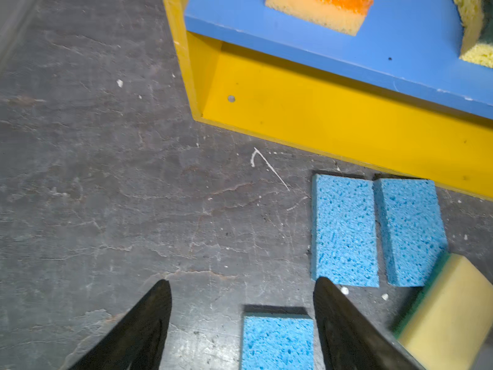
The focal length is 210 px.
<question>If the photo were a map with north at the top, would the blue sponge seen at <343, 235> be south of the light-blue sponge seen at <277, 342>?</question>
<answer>no</answer>
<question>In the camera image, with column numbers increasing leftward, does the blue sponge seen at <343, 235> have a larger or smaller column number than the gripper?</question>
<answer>smaller</answer>
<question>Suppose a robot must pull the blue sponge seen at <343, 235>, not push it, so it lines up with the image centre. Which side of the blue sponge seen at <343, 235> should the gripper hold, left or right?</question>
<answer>left</answer>
